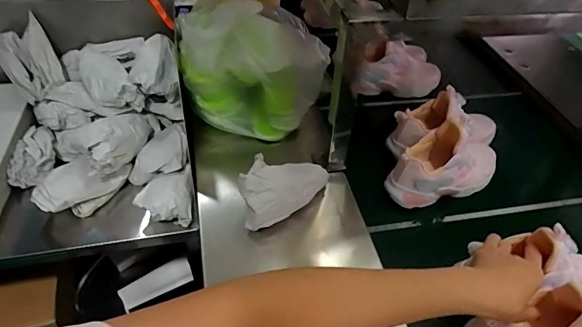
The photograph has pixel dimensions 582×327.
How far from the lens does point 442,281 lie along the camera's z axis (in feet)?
1.25

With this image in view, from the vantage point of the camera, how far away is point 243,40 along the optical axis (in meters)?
0.69

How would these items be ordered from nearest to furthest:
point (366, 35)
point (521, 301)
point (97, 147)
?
point (521, 301), point (366, 35), point (97, 147)

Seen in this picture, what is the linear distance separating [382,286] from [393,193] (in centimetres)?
33.3

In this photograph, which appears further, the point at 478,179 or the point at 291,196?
the point at 478,179

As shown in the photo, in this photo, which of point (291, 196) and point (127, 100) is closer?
point (291, 196)

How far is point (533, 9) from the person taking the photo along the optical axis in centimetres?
55.9

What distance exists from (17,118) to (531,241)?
85.3cm

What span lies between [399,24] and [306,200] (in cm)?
26.9

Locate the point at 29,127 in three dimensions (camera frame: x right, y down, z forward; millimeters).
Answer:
(-464, -63, 755)

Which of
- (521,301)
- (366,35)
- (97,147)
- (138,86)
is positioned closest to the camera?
(521,301)

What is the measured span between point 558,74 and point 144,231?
1146 mm

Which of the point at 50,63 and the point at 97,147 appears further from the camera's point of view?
the point at 50,63

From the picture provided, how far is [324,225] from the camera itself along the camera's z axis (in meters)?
0.78

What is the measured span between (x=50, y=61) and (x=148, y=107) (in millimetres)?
215

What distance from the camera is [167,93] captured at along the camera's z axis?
0.77 m

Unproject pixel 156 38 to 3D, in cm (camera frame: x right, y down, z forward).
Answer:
(-24.6, -22.7, 77.6)

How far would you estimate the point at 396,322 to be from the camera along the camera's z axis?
0.37m

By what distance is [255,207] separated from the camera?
56.3cm

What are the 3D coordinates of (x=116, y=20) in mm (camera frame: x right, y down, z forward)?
(-349, -286, 854)

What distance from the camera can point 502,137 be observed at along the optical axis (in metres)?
0.93

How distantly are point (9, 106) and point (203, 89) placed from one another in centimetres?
36.8

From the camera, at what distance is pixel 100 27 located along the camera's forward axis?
0.86 m
